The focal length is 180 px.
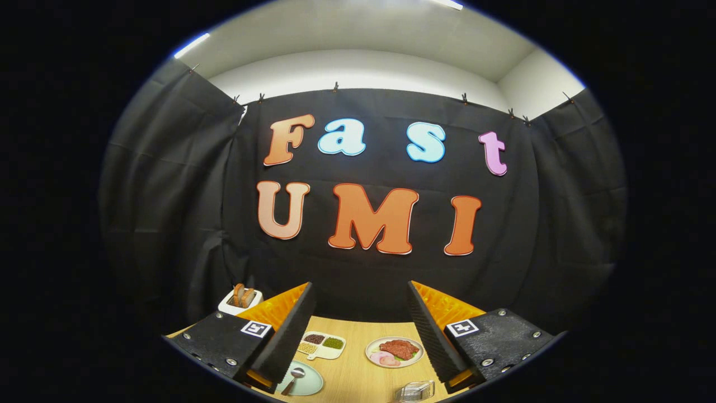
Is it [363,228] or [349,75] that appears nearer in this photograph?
[363,228]

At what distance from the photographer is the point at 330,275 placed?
78.2cm

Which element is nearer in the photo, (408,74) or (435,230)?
(435,230)

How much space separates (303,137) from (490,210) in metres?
0.975

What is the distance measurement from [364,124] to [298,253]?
751 millimetres

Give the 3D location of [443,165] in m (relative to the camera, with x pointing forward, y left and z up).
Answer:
(0.736, -0.355, 0.217)

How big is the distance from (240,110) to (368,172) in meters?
1.005

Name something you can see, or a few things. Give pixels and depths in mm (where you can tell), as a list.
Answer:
- table [353,336]: 548 mm
- pale green plate [310,384]
- wire cutlery holder [415,391]

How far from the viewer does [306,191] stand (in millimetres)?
787

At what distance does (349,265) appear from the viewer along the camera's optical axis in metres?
0.773

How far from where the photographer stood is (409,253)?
0.749m

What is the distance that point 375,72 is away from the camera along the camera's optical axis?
2.733ft

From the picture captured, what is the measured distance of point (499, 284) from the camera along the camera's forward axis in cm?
69.8

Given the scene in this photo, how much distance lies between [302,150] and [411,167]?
504 millimetres

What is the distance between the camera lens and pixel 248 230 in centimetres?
82.9

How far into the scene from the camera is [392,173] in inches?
29.72

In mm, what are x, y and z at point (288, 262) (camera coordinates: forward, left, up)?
(801, 360, -296)
